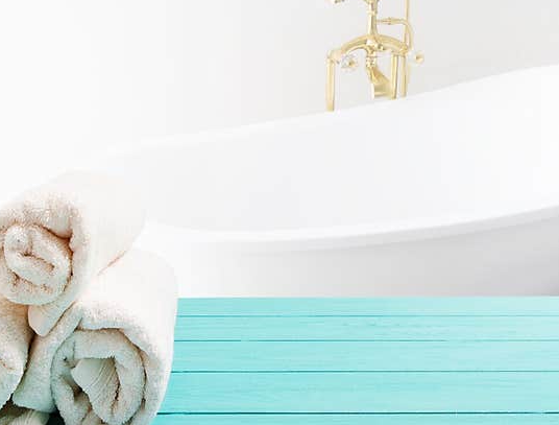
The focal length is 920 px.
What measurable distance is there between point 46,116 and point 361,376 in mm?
2292

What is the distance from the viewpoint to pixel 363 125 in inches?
94.8

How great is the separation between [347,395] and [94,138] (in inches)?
90.5

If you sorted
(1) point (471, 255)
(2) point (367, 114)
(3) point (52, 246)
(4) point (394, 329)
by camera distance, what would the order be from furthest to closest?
(2) point (367, 114) → (1) point (471, 255) → (4) point (394, 329) → (3) point (52, 246)

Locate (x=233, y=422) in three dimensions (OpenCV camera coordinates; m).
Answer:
(-0.04, 0.17, 0.74)

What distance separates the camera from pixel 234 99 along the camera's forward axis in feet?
9.76

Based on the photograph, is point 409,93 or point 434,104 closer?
point 434,104

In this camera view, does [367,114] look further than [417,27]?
No

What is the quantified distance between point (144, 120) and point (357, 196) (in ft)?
2.85

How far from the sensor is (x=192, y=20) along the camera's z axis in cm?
289

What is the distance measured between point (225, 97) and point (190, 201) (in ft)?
2.66

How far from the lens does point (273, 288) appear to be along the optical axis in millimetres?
1598

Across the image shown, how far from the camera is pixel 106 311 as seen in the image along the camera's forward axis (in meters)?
0.71

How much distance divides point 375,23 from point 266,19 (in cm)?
52

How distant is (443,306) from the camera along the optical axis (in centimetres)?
101

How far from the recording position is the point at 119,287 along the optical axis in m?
0.76

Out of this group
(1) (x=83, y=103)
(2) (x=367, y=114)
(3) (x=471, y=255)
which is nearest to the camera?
(3) (x=471, y=255)

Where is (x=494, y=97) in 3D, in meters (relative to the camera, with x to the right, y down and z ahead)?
(0.59, -0.31, 2.53)

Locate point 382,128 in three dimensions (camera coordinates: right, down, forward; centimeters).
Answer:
(27, -22, 242)

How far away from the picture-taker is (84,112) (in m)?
2.93

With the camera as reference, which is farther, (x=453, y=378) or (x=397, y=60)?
(x=397, y=60)

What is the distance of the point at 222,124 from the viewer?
9.84 feet

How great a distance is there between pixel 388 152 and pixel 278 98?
658mm
